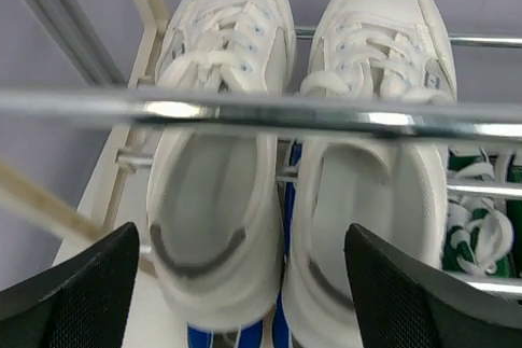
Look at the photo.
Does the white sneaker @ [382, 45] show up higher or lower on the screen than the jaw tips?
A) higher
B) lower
A
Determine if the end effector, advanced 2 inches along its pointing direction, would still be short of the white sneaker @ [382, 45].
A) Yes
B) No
A
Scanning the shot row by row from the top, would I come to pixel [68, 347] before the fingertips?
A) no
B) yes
A
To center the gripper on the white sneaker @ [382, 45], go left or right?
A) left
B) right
B
